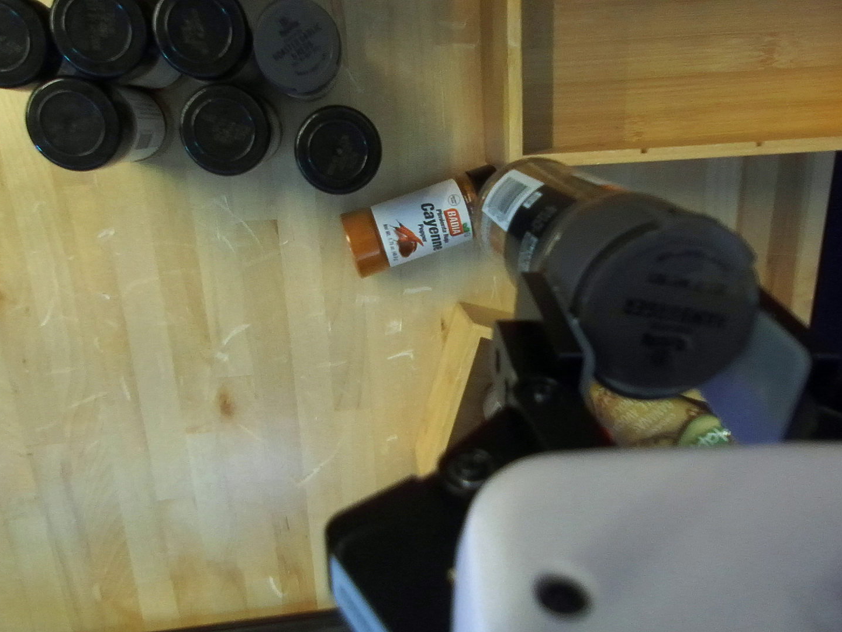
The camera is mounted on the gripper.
Question: How wide does the black-lidded spice jar at column 229, row 122 measure?
(A) 8.7 cm
(B) 4.7 cm
(C) 30.3 cm
(D) 16.2 cm
Answer: (B)

Question: Let me know the depth of the black-lidded spice jar at column 229, row 122.
(A) 16.5 cm
(B) 99.8 cm
(C) 54.8 cm
(D) 30.1 cm
Answer: (D)

